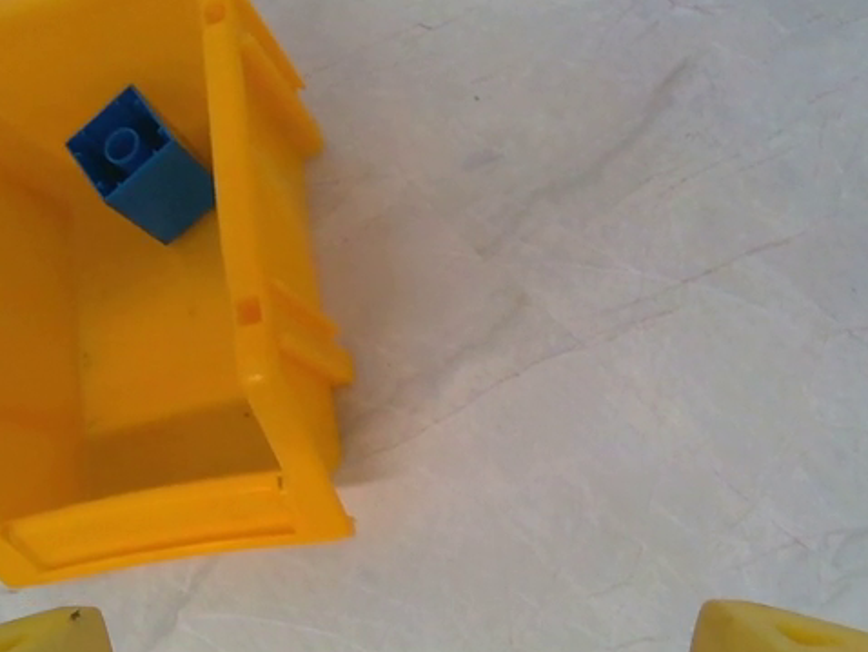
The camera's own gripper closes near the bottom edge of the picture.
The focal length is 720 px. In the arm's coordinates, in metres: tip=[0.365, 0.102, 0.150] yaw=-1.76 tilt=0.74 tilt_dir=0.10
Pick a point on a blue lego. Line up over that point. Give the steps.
Blue lego: pixel (138, 162)
Spot straight below the gripper: (511, 587)
Offset right in the image ≈ -0.112 m
Offset up in the image ≈ 0.140 m
Image right, in the arm's axes = (cos(yaw), sin(yaw)) = (cos(-1.76), sin(-1.76)) = (-0.188, -0.982)
Image up, in the arm's axes = (-sin(yaw), cos(yaw)) = (0.982, -0.188)
Move = offset right × image right + offset up × image up = -0.112 × (-0.188, -0.982) + 0.140 × (0.982, -0.188) = (0.159, 0.084) m
Goal = tip + move = (0.365, 0.102) + (0.159, 0.084) = (0.524, 0.186) m
Length of the move = √(0.159² + 0.084²) = 0.180 m
Already lined up (within 0.02 m)? 0.180 ≥ 0.02, so no
